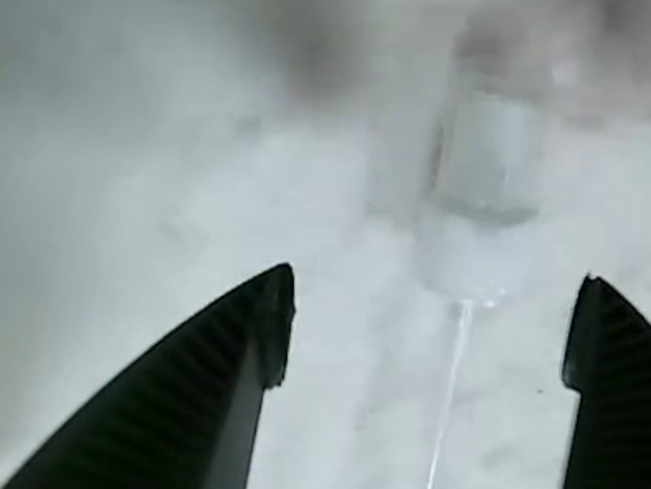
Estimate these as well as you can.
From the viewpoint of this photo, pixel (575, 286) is 16.7 cm away.
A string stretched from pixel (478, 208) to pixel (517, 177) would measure 1.1 cm.
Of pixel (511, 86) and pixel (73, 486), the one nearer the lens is pixel (73, 486).
